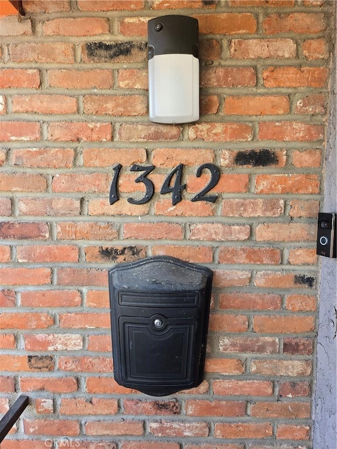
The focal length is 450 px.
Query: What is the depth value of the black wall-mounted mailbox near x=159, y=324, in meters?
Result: around 1.285 meters
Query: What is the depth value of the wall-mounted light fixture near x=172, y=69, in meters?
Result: around 1.224 meters
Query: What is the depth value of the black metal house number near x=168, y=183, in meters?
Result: around 1.333 meters
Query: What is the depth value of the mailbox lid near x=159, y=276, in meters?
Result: around 1.311 meters
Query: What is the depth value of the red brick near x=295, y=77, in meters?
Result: around 1.303 meters
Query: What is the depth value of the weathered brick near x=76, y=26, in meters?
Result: around 1.302 meters
